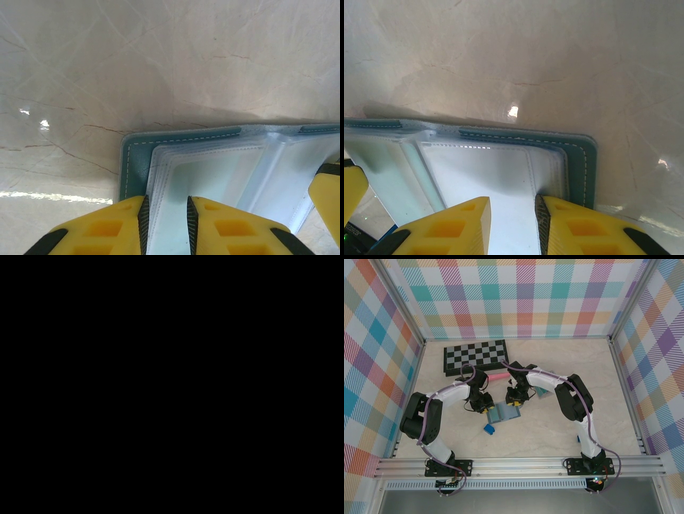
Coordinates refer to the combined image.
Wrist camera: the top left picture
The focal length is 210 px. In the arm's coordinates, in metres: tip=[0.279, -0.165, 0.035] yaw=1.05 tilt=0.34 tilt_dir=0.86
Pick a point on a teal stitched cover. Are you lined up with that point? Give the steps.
Teal stitched cover: at (130, 164)
Going straight down, the gripper lands at: (163, 196)
Error right in the image ≈ -0.013 m
Error up in the image ≈ 0.016 m
Image right, in the arm's axes = (cos(yaw), sin(yaw)) = (cos(1.05), sin(1.05)) = (0.498, 0.867)
Image up, in the arm's axes = (-sin(yaw), cos(yaw)) = (-0.867, 0.498)
Move = error right × image right + error up × image up = -0.013 × (0.498, 0.867) + 0.016 × (-0.867, 0.498) = (-0.020, -0.003) m
Target = tip + move = (0.279, -0.165) + (-0.020, -0.003) = (0.259, -0.168) m
Distance to move = √((-0.020)² + (-0.003)²) = 0.02022 m
Lined up (within 0.02 m)? 0.02022 ≥ 0.02, so no
